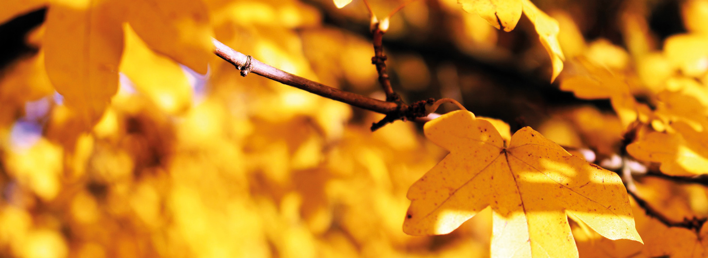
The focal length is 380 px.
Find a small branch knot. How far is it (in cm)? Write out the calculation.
Position in the image: (404, 112)
Endpoints: (371, 126), (434, 100)
Size in pixels = √((434 - 371)² + (126 - 100)²) = 68 px
Actual size ≈ 2.0 cm
Depth = focal length × actual size / size in pixels = 380 × 2.0 / 68 = 11.2 cm
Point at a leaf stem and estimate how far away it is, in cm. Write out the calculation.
Position in the image: (442, 102)
Endpoints: (425, 109), (461, 104)
Size in pixels = √((461 - 425)² + (109 - 104)²) = 36 px
Actual size ≈ 1.1 cm
Depth = focal length × actual size / size in pixels = 380 × 1.1 / 36 = 11.6 cm
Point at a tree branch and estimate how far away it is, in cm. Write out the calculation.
Position in the image: (324, 90)
Endpoints: (214, 51), (428, 119)
Size in pixels = √((428 - 214)² + (119 - 51)²) = 225 px
Actual size ≈ 6.5 cm
Depth = focal length × actual size / size in pixels = 380 × 6.5 / 225 = 11.0 cm
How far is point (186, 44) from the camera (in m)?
0.119
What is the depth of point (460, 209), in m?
0.104
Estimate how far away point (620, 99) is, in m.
0.146
